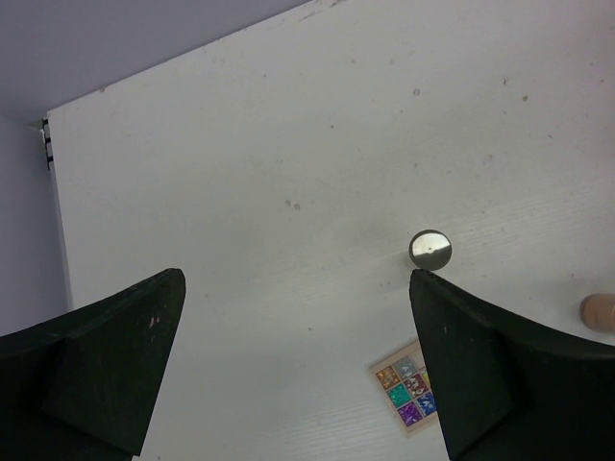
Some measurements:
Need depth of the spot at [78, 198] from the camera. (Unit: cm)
approximately 48.2 cm

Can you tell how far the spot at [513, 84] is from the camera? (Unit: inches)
approximately 15.1 in

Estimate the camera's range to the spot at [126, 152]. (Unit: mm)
approximately 476 mm

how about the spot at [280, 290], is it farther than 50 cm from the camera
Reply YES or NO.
NO

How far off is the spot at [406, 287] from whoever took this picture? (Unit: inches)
approximately 14.9 in

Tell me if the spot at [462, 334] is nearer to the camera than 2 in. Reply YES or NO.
NO

